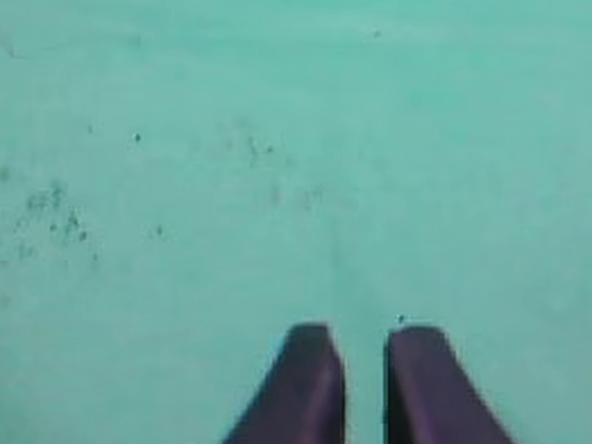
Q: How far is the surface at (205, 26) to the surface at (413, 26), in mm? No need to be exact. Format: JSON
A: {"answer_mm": 76}
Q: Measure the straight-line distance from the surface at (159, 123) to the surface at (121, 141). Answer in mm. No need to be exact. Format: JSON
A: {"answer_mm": 14}
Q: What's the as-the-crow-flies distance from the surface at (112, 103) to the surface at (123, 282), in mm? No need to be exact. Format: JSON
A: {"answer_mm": 81}
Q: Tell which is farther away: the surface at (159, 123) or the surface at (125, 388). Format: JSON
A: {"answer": "surface at (159, 123)"}
